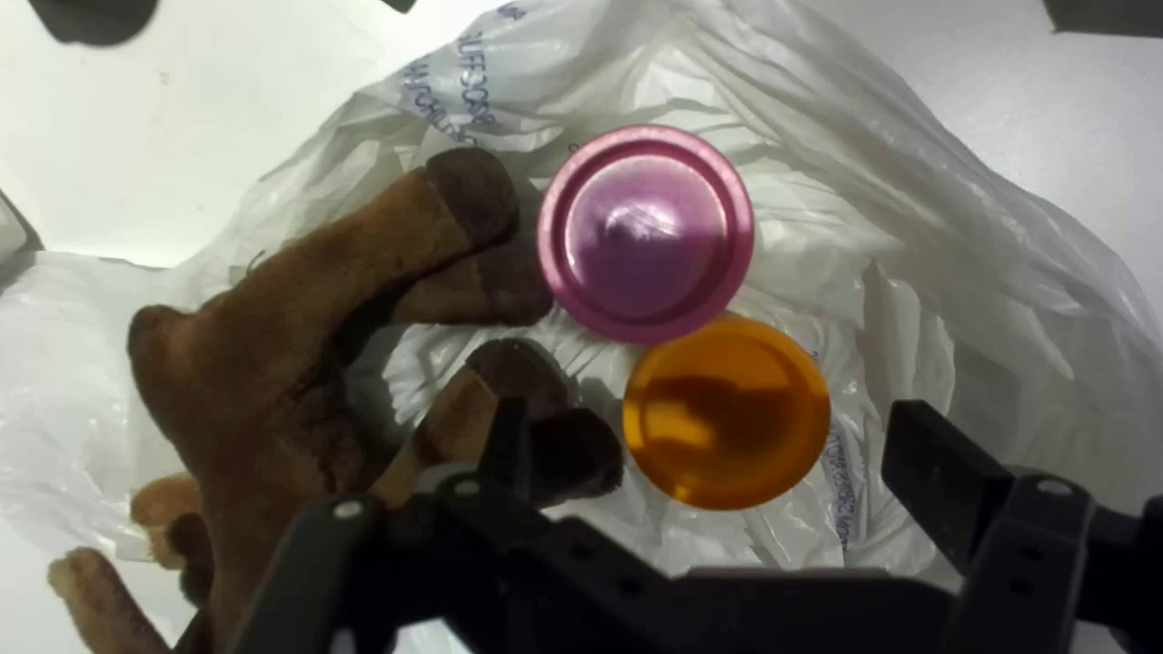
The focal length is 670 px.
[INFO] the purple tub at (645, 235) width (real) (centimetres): 5.1
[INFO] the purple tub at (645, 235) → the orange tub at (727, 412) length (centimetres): 5.2
